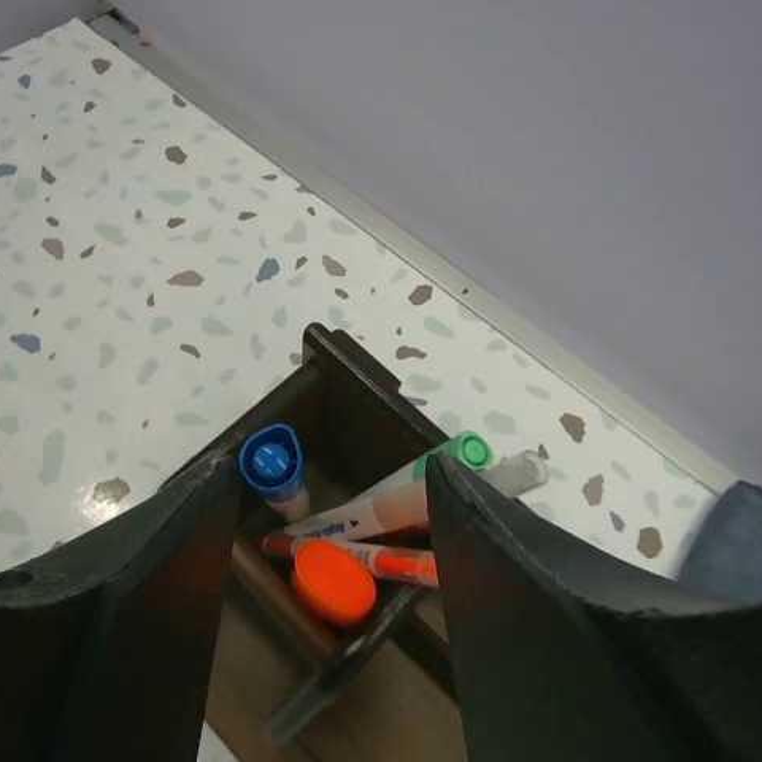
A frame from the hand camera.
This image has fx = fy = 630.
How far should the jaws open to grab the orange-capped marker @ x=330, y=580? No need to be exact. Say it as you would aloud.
One inch
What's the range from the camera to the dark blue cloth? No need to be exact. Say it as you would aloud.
Thirteen inches
